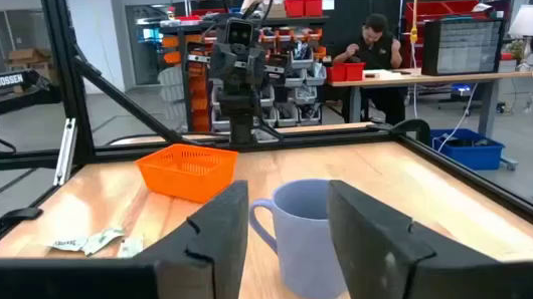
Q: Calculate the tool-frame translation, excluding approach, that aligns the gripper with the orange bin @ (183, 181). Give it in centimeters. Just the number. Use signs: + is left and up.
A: [12.5, -18.9]
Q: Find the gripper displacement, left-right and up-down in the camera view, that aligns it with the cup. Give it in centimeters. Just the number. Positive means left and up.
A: [-3.1, -14.1]
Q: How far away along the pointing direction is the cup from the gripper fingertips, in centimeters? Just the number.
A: 14.8
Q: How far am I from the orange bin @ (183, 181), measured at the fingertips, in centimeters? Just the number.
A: 42.8
